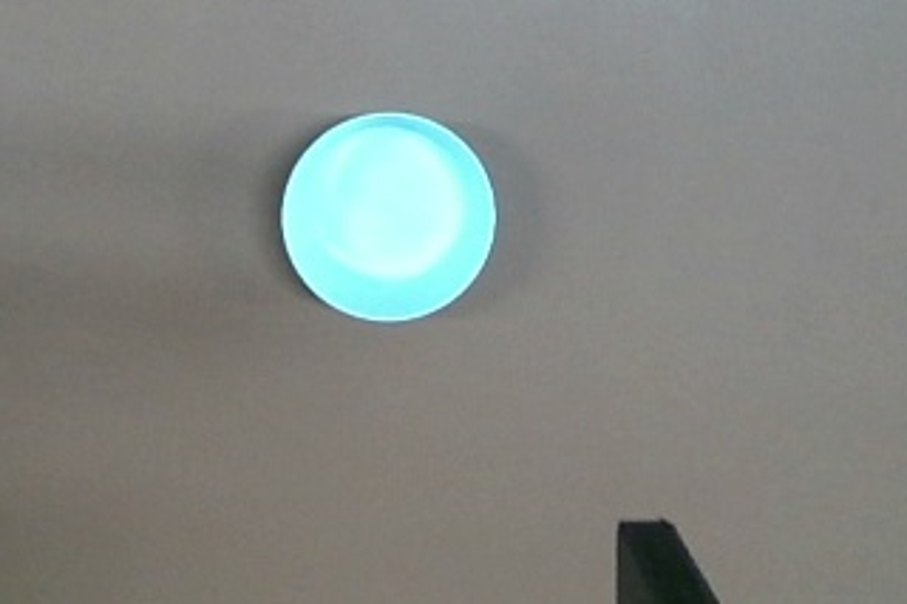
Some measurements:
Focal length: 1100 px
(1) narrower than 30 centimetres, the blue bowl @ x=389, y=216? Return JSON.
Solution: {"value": true}
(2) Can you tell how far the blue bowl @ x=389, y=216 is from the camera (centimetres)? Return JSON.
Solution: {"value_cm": 65}
